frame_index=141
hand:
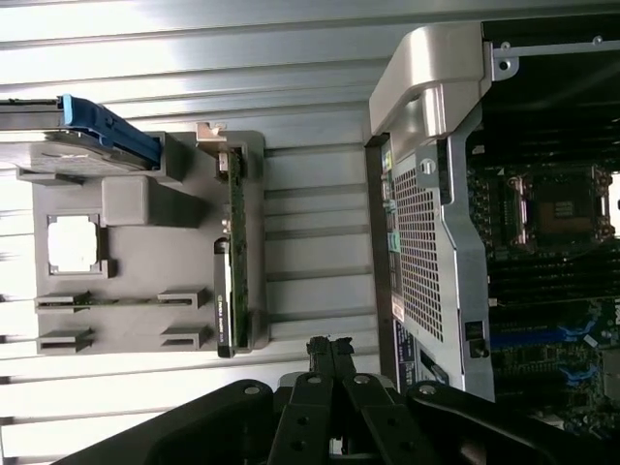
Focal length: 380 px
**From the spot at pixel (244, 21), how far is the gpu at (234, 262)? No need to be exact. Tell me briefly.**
The distance is about 9 inches.

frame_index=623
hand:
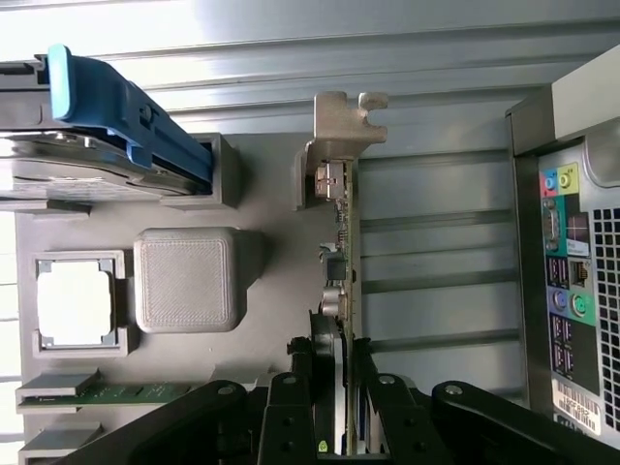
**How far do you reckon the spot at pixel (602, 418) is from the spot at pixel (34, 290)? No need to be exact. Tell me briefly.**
~13 inches

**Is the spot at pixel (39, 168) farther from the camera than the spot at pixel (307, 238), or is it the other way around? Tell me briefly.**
It would be the spot at pixel (307, 238).

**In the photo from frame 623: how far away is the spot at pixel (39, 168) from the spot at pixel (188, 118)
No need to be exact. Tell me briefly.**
Estimated: 6 inches.

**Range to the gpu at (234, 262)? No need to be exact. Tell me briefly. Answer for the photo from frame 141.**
It's about 12 inches away.

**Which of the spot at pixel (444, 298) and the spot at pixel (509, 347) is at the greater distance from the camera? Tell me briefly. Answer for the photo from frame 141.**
The spot at pixel (509, 347), it's more distant.

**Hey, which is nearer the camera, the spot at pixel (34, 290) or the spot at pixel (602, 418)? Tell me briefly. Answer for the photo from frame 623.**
Closer: the spot at pixel (602, 418)

